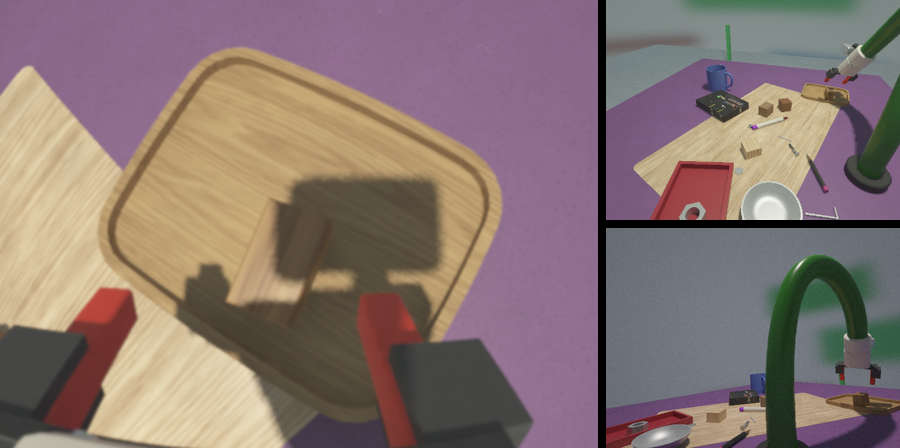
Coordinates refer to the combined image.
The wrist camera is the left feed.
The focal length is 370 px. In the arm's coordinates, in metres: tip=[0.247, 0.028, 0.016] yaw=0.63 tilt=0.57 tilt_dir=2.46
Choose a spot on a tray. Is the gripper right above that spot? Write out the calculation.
Tray: pixel (321, 163)
Where the gripper would land: (269, 307)
Error right in the picture ≈ 0.019 m
Error up in the picture ≈ 0.070 m
Picture right, in the arm's axes = (cos(yaw), sin(yaw)) = (cos(0.63), sin(0.63)) = (0.808, 0.589)
Picture up, in the arm's axes = (-sin(yaw), cos(yaw)) = (-0.589, 0.808)
Move = error right * picture right + error up * picture up = 0.019 * (0.808, 0.589) + 0.070 * (-0.589, 0.808) = (-0.026, 0.068) m
Goal = tip + move = (0.247, 0.028) + (-0.026, 0.068) = (0.221, 0.096) m
Length of the move = sqrt((-0.026)^2 + 0.068^2) = 0.073 m
Lined up (within 0.02 m)? 0.073 >= 0.02, so no
